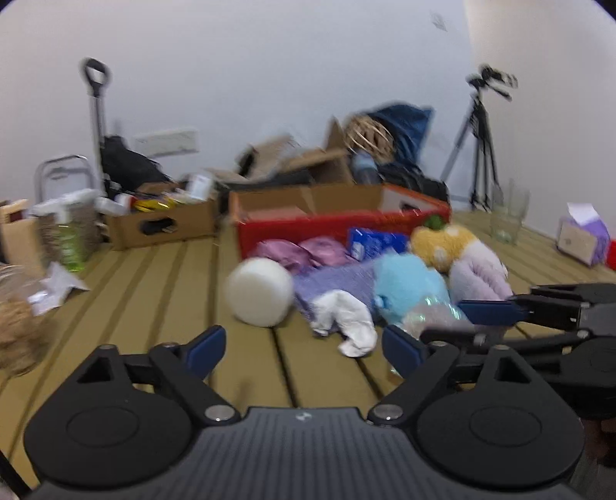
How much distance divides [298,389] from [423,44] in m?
1.52

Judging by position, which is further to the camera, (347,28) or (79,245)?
(347,28)

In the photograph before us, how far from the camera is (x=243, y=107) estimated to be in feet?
3.18

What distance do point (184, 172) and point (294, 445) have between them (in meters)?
1.12

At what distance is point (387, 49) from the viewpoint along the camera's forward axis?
99.8 centimetres

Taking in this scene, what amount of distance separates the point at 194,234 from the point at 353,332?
0.38 m

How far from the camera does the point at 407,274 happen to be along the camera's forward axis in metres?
0.25

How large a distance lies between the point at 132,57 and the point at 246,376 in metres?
1.21

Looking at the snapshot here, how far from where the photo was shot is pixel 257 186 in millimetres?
614

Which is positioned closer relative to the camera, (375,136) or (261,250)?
(261,250)

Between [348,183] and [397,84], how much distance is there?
2.348 ft

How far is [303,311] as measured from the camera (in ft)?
0.91

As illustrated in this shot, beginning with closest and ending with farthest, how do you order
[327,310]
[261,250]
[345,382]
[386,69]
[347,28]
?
1. [345,382]
2. [327,310]
3. [261,250]
4. [347,28]
5. [386,69]

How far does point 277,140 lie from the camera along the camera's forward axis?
83.3cm

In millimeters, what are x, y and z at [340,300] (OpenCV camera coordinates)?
(29, 34, 237)

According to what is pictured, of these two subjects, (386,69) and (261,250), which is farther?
(386,69)

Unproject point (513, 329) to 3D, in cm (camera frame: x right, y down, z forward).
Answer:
(21.5, 7.4, 23.4)

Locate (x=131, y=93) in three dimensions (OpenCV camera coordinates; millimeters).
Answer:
(-668, -635, 816)

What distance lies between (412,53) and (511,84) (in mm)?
496

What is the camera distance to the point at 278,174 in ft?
2.10

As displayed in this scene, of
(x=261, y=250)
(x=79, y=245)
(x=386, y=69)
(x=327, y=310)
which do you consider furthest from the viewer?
(x=386, y=69)

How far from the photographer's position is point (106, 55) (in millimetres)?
706

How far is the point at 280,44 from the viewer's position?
0.90 meters
